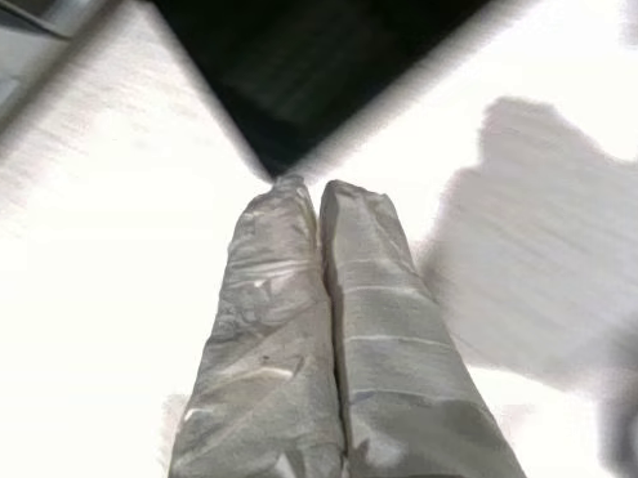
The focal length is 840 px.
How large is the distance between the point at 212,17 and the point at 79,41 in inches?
2.27

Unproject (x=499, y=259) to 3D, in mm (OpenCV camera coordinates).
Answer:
(54, 6, 262)

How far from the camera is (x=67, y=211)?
31.5cm

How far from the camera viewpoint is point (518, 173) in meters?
0.26

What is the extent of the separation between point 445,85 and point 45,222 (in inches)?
6.18

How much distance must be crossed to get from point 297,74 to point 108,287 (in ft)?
0.34

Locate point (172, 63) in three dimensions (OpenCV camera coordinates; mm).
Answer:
(-54, -65, 308)

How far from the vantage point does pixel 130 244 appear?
0.998 ft

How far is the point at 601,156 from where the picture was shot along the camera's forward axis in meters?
0.26

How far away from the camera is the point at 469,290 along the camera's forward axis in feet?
0.86

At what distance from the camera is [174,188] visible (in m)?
0.30

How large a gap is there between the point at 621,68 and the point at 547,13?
0.03 metres

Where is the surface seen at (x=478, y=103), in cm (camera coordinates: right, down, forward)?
(4.9, -4.2, 27.1)

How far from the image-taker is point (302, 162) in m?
0.29

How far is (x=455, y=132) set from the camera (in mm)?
272

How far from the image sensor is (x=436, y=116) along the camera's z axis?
0.900ft

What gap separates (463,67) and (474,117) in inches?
0.67

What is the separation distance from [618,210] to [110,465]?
0.19 metres
